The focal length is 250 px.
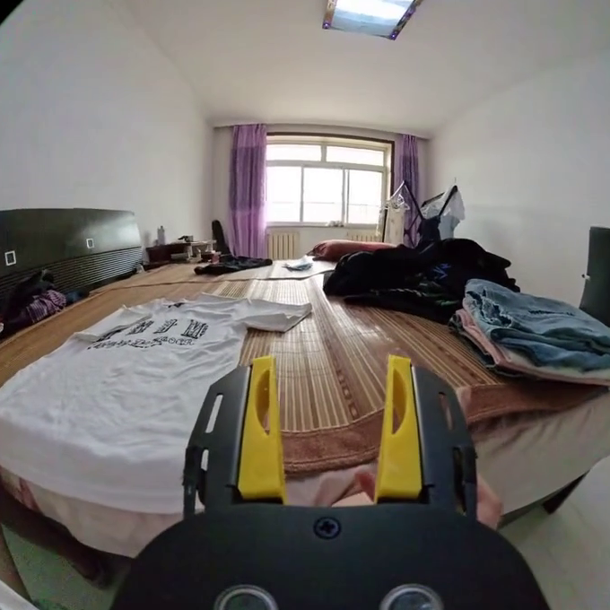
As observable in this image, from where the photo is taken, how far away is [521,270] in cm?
243.0

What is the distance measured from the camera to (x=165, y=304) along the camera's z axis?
989mm

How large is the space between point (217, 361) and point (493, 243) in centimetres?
398.7

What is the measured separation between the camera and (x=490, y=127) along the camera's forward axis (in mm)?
2609

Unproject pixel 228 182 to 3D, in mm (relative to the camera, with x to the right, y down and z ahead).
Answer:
(-1645, -2591, 4965)

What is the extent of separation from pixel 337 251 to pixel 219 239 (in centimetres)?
379.5

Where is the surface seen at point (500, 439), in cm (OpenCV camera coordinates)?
(30.1, 20.4, 28.3)

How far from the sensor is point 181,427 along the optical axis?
348mm

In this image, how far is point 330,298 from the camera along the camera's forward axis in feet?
3.297

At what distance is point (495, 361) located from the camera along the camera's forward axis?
15.39 inches

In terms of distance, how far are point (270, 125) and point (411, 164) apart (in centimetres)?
312.8

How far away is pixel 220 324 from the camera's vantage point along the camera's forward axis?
30.46 inches

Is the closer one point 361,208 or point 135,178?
point 135,178

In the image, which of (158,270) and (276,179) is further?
(276,179)

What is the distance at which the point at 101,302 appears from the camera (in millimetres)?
1083

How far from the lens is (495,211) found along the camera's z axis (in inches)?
113.75

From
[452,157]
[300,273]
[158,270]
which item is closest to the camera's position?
[300,273]

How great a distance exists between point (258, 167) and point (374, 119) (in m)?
2.535

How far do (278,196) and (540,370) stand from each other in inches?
224.12

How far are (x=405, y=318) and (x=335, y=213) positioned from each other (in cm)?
515.9

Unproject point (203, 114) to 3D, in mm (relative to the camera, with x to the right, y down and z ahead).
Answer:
(-2053, -3743, 4022)

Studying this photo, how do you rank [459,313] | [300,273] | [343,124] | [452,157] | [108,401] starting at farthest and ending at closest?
[343,124] → [452,157] → [300,273] → [459,313] → [108,401]

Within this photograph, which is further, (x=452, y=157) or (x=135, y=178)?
(x=452, y=157)
